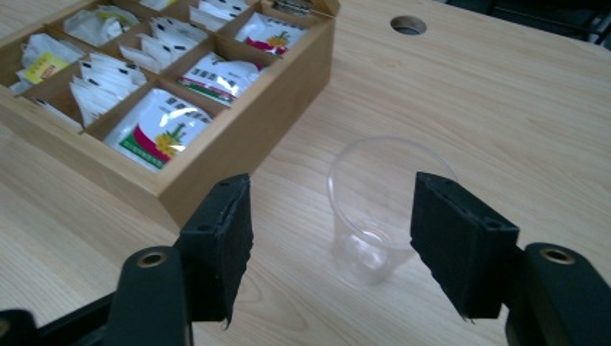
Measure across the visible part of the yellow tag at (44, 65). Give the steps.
Actual span: about 3.1 cm
Opposite edges: (26, 78), (57, 57)
Apparent span = sqrt((57 - 26)^2 + (78 - 57)^2) = 37 px
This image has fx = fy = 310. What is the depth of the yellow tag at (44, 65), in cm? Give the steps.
Depth = focal length * actual span / apparent span = 310 * 3.1 / 37 = 26.0 cm
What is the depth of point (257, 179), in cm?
27.7
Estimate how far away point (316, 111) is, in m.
0.33
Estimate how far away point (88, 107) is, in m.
0.23
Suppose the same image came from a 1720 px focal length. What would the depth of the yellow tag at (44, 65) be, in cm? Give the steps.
Depth = focal length * actual span / apparent span = 1720 * 3.1 / 37 = 144.1 cm
